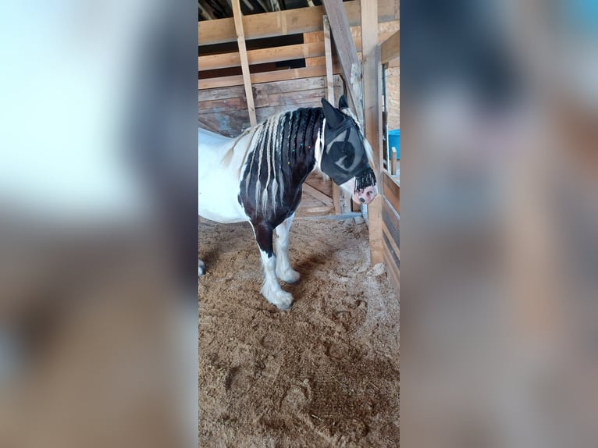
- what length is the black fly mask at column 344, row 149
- close to 0.69 m
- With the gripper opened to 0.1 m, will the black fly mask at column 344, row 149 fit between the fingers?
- no
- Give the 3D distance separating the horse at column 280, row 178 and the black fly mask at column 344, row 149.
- Around 0.54 m, point to point.
